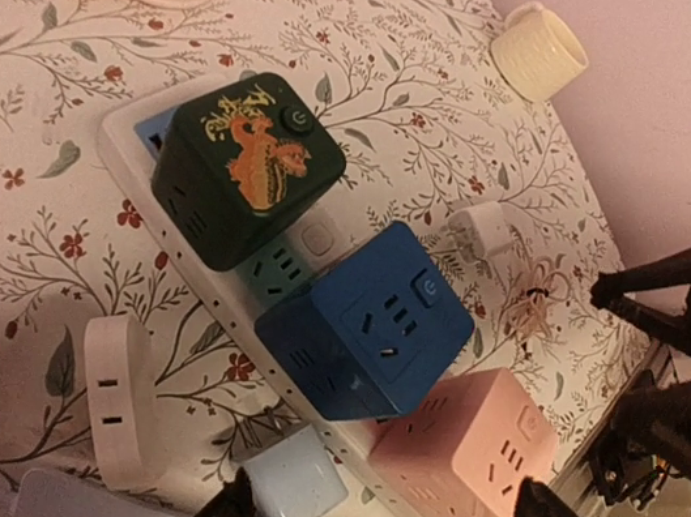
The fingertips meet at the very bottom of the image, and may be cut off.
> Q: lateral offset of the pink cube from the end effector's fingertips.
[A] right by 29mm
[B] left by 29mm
[A]
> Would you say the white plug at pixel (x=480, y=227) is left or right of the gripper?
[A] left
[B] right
[B]
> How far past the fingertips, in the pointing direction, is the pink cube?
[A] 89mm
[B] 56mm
[B]
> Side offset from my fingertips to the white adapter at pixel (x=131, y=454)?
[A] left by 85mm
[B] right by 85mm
[A]
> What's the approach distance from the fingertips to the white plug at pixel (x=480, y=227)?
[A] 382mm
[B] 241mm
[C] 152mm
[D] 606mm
[B]
